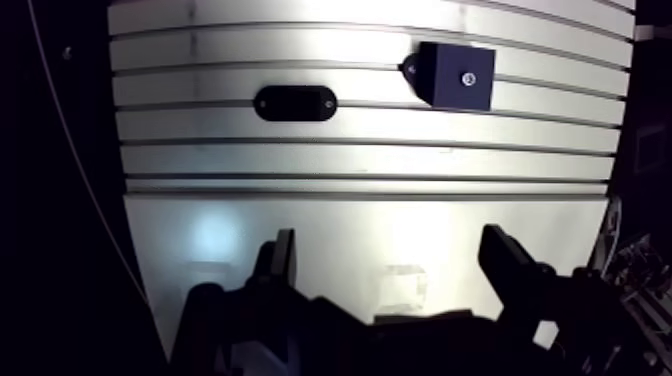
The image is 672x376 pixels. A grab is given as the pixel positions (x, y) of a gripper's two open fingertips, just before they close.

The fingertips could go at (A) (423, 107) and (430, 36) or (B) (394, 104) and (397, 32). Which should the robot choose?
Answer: A

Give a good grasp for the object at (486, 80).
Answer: [[447, 110], [452, 37]]

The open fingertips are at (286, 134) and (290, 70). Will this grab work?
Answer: Yes

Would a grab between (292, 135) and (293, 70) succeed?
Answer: Yes

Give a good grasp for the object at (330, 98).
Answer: [[293, 76], [298, 130]]

